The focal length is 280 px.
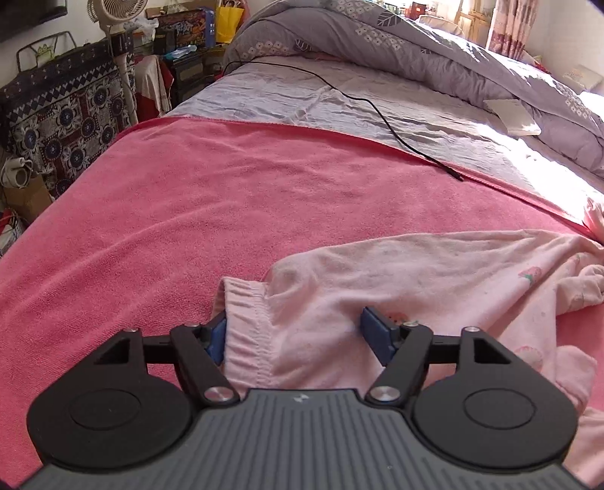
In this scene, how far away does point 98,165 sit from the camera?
239 millimetres

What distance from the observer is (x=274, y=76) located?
53.4 centimetres

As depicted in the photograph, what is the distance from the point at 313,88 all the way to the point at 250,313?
49.7cm

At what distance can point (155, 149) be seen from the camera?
0.861 feet

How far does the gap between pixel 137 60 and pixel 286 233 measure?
150.3 centimetres

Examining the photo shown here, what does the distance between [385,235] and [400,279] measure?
0.051 m

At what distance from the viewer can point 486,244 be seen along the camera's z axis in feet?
0.736

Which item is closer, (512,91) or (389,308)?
(389,308)

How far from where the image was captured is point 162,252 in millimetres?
177

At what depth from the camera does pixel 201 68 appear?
1.469 metres

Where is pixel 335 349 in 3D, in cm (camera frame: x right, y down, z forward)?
(1.5, 5.0, 12.9)

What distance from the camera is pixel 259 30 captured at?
2.126 ft

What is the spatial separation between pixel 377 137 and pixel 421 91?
42.2cm

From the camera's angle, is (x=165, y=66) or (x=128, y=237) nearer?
(x=128, y=237)

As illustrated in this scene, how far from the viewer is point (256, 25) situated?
2.123 feet

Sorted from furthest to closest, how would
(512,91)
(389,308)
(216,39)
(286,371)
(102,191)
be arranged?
1. (216,39)
2. (512,91)
3. (102,191)
4. (389,308)
5. (286,371)

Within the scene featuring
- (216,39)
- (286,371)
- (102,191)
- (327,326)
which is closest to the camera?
(286,371)

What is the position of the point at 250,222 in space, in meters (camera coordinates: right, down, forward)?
(-0.041, -0.017, 0.210)

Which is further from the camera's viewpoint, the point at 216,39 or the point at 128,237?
the point at 216,39

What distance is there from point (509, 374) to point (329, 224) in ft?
0.572

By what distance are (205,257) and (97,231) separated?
0.094 metres

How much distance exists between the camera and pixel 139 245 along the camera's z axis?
176 mm

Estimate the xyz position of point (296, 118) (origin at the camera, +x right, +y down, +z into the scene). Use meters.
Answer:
(-0.010, -0.183, 0.376)
